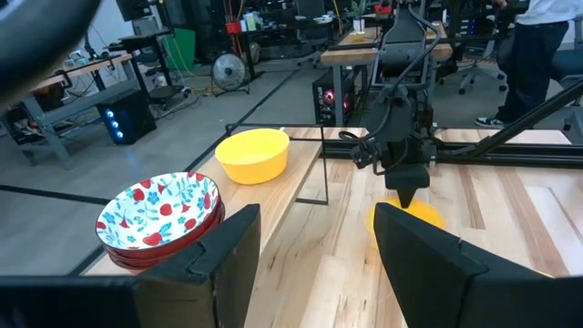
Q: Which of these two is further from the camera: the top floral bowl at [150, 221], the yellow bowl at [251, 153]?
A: The yellow bowl
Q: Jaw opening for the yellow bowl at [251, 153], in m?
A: Approximately 0.099 metres
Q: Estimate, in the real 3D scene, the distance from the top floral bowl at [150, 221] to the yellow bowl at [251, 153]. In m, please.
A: Approximately 0.192 metres
